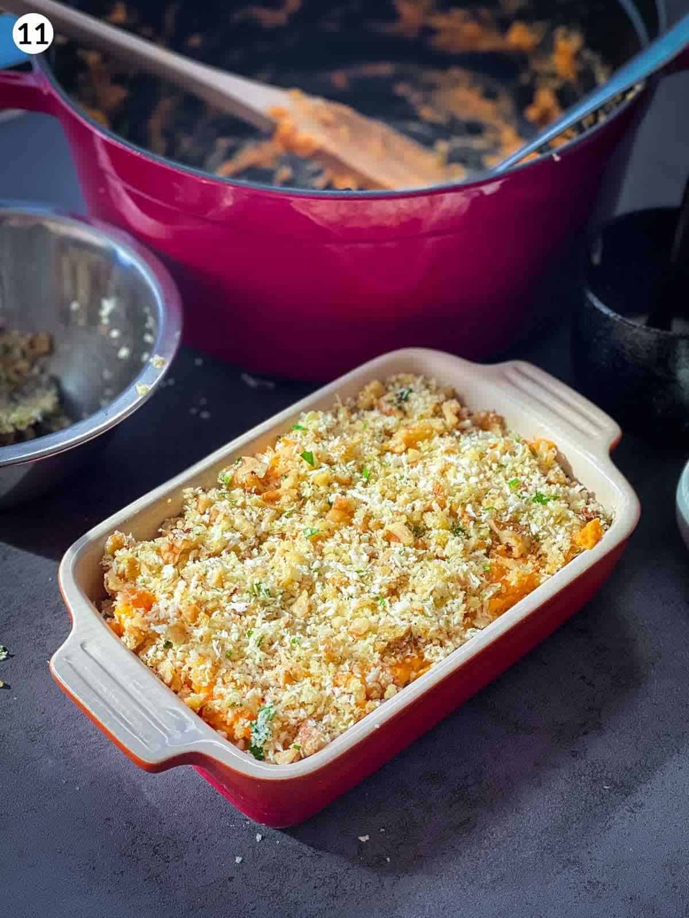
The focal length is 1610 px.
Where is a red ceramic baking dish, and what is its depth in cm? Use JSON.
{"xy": [418, 702], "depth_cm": 55.8}
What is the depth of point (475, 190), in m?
0.637
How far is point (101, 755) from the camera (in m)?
0.604
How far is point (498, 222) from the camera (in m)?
0.659
